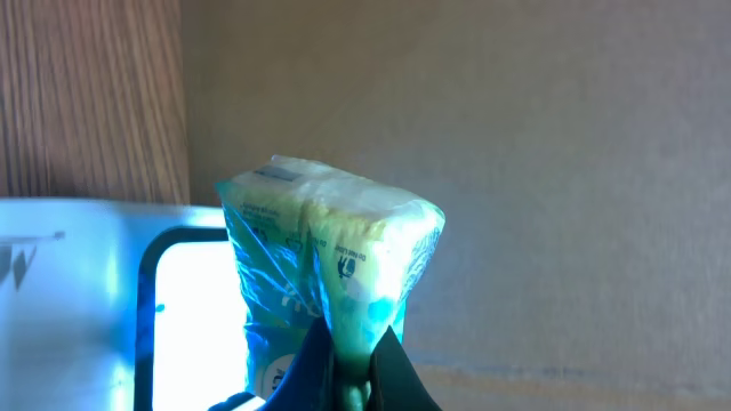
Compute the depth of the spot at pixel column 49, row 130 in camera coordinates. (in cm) about 15.8 cm
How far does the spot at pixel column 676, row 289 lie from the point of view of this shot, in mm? about 168 mm
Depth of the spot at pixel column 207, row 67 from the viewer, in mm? about 252 mm
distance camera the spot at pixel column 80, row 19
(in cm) about 17.3 cm
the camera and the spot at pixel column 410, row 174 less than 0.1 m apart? no
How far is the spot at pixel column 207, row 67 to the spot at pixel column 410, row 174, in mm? about 159 mm
